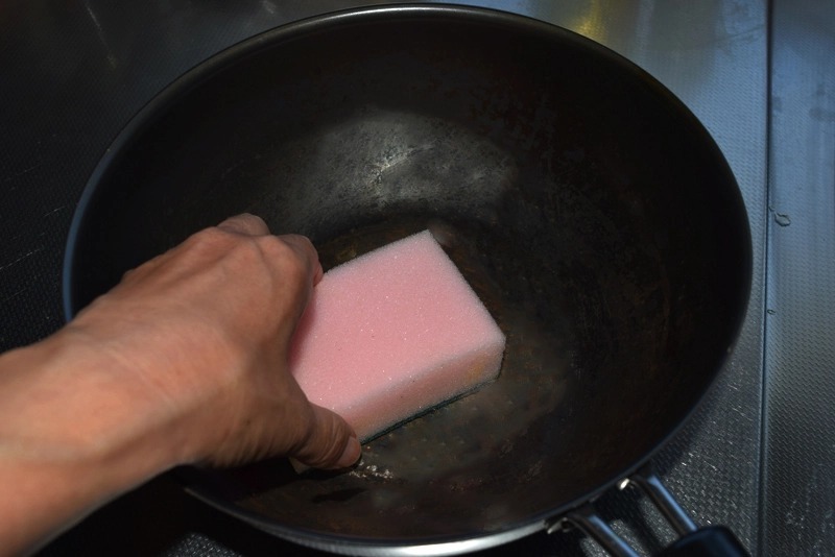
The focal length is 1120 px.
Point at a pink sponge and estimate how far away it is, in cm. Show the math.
Location: (395, 337)
Edge pixels: (296, 377), (480, 301)
Size in pixels = sqrt((480 - 296)**2 + (377 - 301)**2) = 199 px
Actual size ~ 8.6 cm
Distance from the camera = focal length * actual size / size in pixels = 1120 * 8.6 / 199 = 48.4 cm
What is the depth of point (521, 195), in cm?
52.2
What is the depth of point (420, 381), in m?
0.468
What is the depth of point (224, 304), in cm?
37.7
